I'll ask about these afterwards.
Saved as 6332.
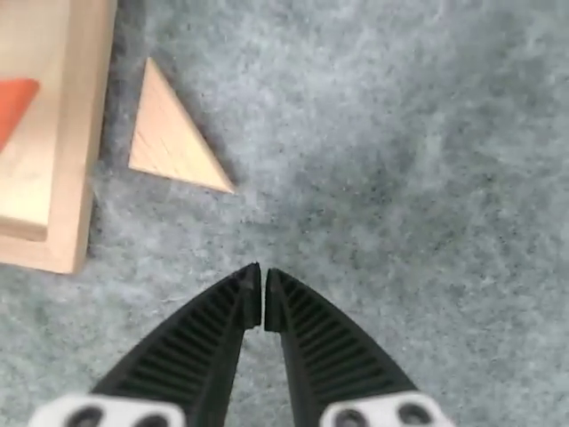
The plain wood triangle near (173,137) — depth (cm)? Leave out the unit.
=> 12.7
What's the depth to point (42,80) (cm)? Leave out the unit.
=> 12.5
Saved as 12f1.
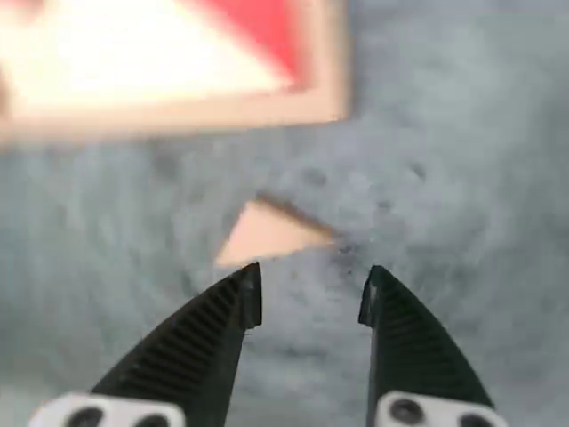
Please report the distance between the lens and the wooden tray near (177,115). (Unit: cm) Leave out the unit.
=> 13.1
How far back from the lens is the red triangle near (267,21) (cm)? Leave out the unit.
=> 11.4
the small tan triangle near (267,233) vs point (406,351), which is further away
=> small tan triangle near (267,233)
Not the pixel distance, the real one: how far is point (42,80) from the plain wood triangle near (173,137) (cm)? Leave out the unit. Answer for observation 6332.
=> 4.4
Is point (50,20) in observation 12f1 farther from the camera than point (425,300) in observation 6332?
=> No
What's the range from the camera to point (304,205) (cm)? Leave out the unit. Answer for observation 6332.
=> 13.8
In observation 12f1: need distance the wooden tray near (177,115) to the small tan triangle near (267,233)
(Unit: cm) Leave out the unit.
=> 5.3
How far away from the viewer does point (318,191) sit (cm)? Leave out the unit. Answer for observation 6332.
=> 13.7
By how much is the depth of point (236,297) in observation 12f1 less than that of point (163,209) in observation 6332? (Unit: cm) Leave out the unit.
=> 2.6
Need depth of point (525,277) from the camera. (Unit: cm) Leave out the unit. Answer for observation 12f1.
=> 15.6
